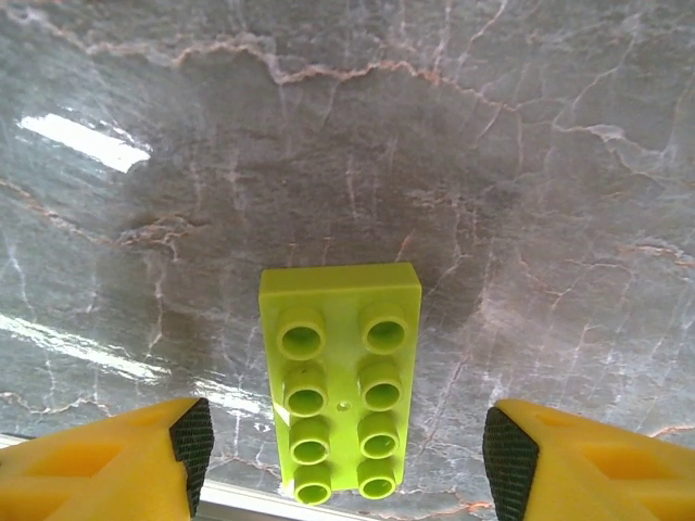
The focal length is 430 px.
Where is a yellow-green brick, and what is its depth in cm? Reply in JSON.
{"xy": [339, 322], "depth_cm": 8.5}
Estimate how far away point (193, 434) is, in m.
0.084
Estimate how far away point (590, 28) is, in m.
0.071
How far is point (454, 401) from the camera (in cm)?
11.2
